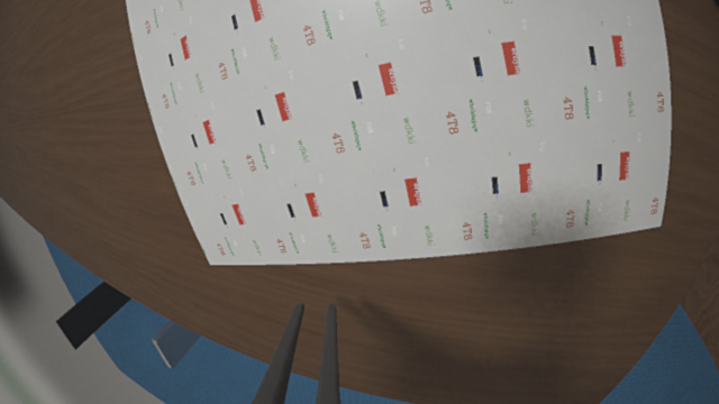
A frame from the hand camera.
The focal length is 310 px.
> Estimate the extra distance from the camera to point (x=258, y=350) compared with point (x=361, y=144). (in cm) Round it. Don't use digits.
Ten centimetres.
> Where along the depth axis is point (x=342, y=166), counting from the camera? (in cm) Round it. Don't use digits.
Fifteen centimetres.
> For this image, determine the depth of point (x=105, y=24). (in cm) Round it. Don't use digits.
Fifteen centimetres.
